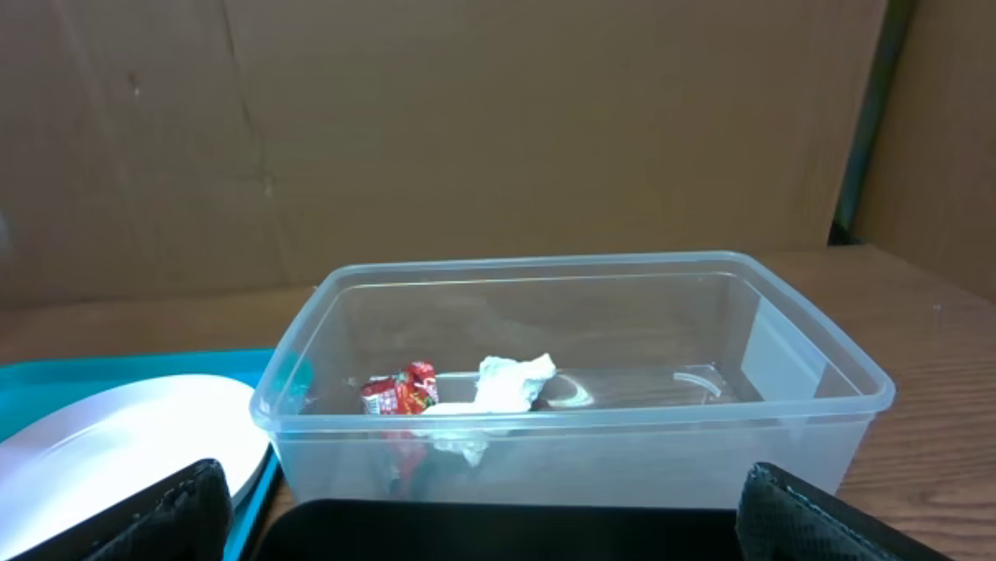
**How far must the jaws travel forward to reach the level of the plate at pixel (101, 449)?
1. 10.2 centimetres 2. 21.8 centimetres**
2. 21.8 centimetres

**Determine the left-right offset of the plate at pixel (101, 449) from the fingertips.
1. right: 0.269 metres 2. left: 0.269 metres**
2. left: 0.269 metres

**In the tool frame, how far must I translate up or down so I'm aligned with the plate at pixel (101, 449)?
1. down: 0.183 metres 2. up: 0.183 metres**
1. down: 0.183 metres

